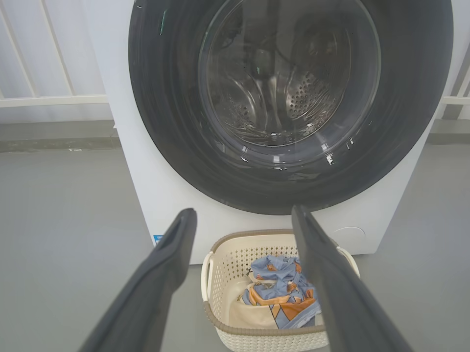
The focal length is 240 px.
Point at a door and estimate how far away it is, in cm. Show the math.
Pixel: (408, 121)
Opposite edges: (137, 107), (436, 107)
Size in pixels = 436 − 137 = 299 px
Physical size ≈ 45.8 cm
Distance = focal length × physical size / size in pixels = 240 × 45.8 / 299 = 36.8 cm
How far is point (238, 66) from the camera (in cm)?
40.2
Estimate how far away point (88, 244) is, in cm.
66.7
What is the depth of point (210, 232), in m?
0.538
